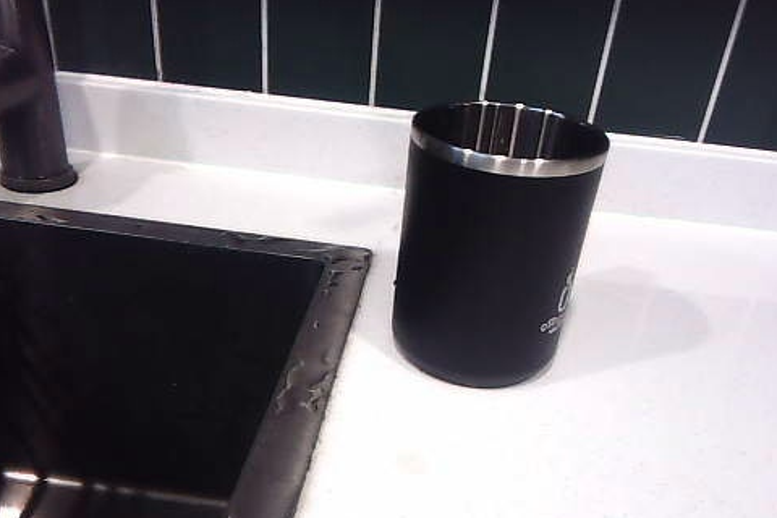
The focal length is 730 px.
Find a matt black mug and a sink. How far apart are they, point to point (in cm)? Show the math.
Matt black mug: at (499, 248), depth ≈ 30.3 cm
Sink: at (143, 353), depth ≈ 48.0 cm
Difference across the image ≈ 20.7 cm
Depth difference = 48.0 − 30.3 = 17.7 cm
Straight-line distance = √(difference across the image² + depth difference²) = √(20.7² + 17.7²) = 27.2 cm
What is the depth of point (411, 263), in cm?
33.3
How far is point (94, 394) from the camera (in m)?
0.50
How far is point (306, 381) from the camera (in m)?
0.33
